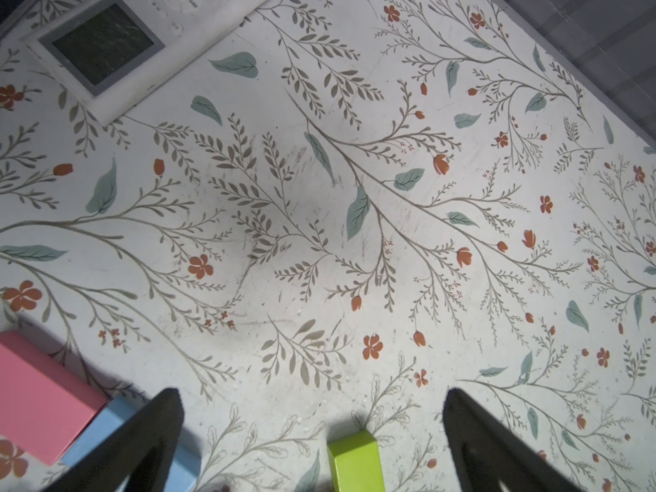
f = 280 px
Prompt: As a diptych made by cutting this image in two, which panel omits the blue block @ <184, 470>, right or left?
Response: right

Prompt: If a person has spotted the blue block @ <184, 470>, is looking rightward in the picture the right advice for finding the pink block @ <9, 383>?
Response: no

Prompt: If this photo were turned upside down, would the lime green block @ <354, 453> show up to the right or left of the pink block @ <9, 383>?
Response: left

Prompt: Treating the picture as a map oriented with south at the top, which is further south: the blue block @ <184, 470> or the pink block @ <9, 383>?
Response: the pink block

